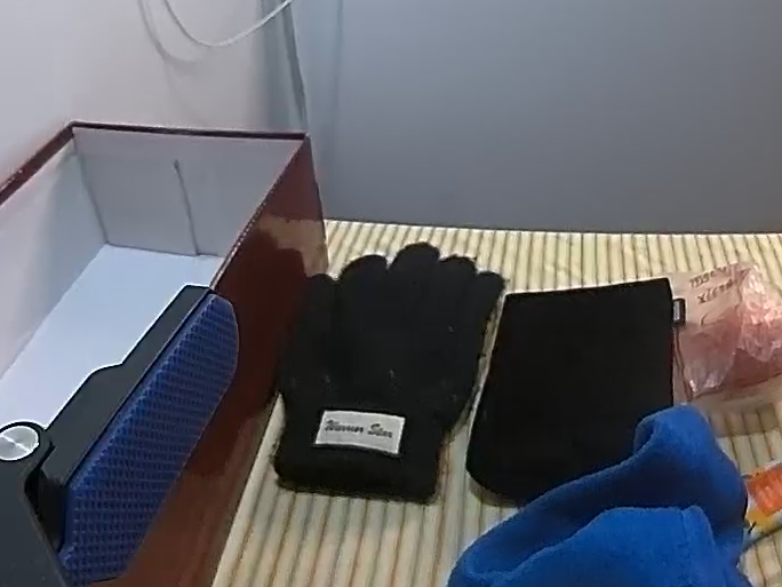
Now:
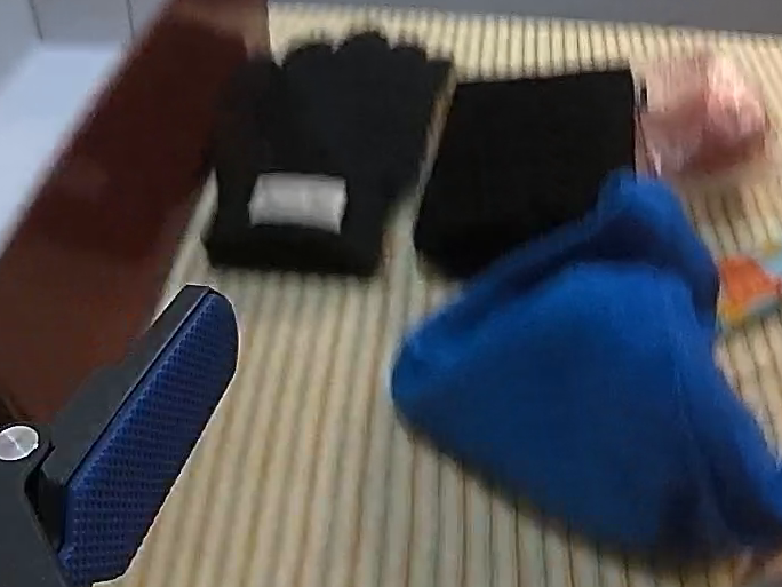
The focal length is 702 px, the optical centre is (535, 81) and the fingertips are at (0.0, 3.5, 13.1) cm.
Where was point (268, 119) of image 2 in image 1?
[330, 351]
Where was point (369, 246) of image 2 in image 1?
[427, 473]
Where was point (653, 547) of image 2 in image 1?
out of view
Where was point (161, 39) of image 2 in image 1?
[230, 267]
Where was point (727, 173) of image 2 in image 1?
[760, 388]
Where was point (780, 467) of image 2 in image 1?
out of view
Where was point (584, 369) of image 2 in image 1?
[618, 580]
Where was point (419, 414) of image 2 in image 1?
out of view
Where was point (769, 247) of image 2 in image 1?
out of view
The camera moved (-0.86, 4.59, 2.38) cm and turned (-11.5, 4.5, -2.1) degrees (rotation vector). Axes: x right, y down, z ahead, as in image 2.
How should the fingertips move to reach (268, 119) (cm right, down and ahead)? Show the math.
Match in image 1: (330, 351)
Lens distortion: too large to triangulate
Depth by eye ≈ 31.5 cm
Right of the camera ≈ -12.7 cm
Down from the camera ≈ 1.8 cm
Offset = (right, down, depth) - fingertips = (-12.7, 1.8, 31.5) - (0.0, 3.5, 13.1) = (-12.7, -1.7, 18.4) cm
Is that point where the fingertips would close? no
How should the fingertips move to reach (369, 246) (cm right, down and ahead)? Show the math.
Match in image 1: (427, 473)
Lens distortion: too large to triangulate
Depth by eye ≈ 27.0 cm
Right of the camera ≈ -6.6 cm
Down from the camera ≈ 6.6 cm
Offset = (right, down, depth) - fingertips = (-6.6, 6.6, 27.0) - (0.0, 3.5, 13.1) = (-6.6, 3.1, 13.9) cm
Is that point where the fingertips would close? no
